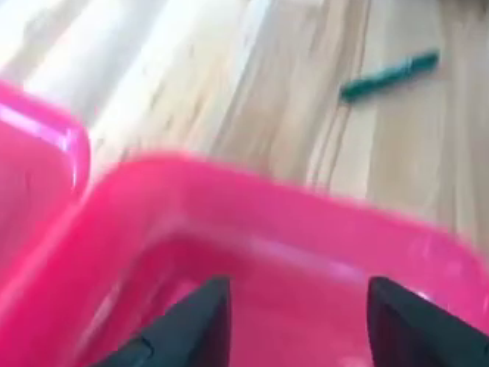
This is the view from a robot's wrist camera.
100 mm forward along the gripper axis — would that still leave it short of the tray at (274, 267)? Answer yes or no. no
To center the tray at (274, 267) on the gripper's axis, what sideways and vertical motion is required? left: 6 mm, down: 26 mm
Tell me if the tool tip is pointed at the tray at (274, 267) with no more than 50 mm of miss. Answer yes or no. yes
